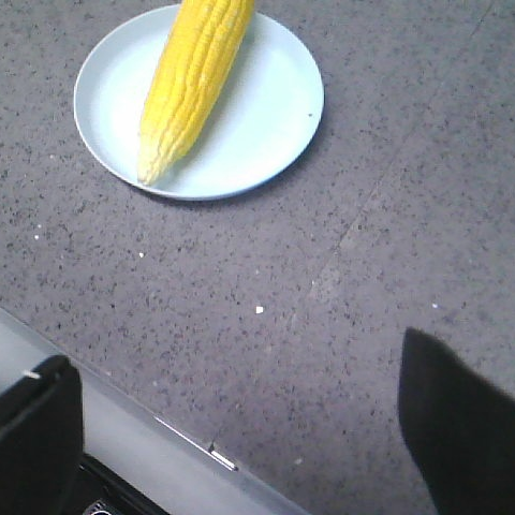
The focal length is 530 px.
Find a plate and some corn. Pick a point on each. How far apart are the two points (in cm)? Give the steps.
Plate: pixel (264, 118), depth ≈ 40.3 cm
Corn: pixel (209, 27), depth ≈ 37.0 cm
Difference across the image ≈ 6.8 cm
Depth difference = 40.3 - 37.0 = 3.3 cm
Distance = √(difference across the image² + depth difference²) = √(6.8² + 3.3²) = 7.6 cm
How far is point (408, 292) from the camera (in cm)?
34.6
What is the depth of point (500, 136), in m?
0.40
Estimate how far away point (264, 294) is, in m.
0.34
